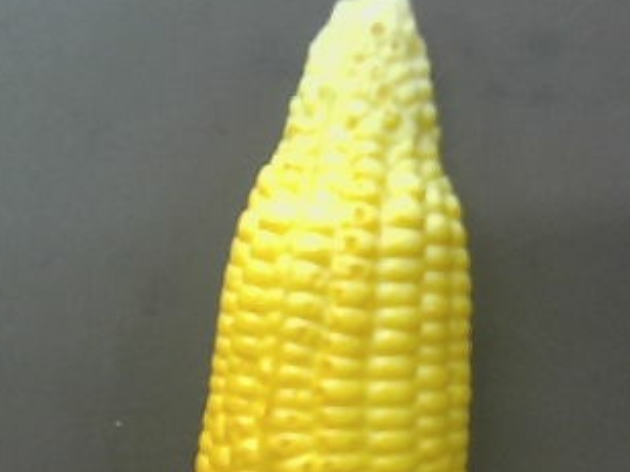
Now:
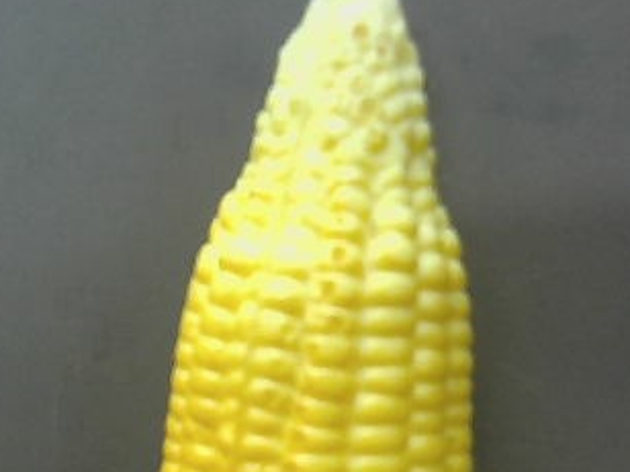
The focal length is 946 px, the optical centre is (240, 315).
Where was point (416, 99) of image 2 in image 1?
[424, 85]
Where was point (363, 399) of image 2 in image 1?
[379, 334]
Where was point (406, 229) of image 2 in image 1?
[415, 194]
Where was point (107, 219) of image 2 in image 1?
[156, 192]
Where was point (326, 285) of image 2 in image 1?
[349, 239]
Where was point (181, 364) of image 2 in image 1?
[225, 310]
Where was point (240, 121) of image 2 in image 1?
[273, 107]
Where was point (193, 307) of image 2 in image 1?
[236, 261]
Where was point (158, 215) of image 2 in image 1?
[201, 188]
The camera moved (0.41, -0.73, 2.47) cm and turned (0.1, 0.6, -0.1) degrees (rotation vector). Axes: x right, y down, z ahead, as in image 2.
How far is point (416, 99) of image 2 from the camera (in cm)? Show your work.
Same point in image 1: (424, 85)
Lens distortion: small
With the camera's turn undone = (424, 85) rotated by (-0.1, -0.6, 0.1) degrees = (414, 88)
Parallax in y = 88 - 99 = -11 px
Pixels from centre = 88 - 315 = -227 px
Depth = (focal length · move down - pixels from centre · move ahead) / parallax = (946 · (-0.73) - (-227) · 2.47) / (-11) = (-690.58 - (-560.69)) / (-11) = -129.89 / (-11) = 11.8 cm
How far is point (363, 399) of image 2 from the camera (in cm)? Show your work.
Same point in image 1: (379, 334)
Lens distortion: small
With the camera's turn undone = (379, 334) rotated by (-0.1, -0.6, 0.1) degrees = (369, 336)
Parallax in y = 336 - 399 = -63 px
Pixels from centre = 336 - 315 = 21 px
Depth = (focal length · move down - pixels from centre · move ahead) / parallax = (946 · (-0.73) - 21 · 2.47) / (-63) = (-690.58 - 51.87) / (-63) = -742.45 / (-63) = 11.8 cm
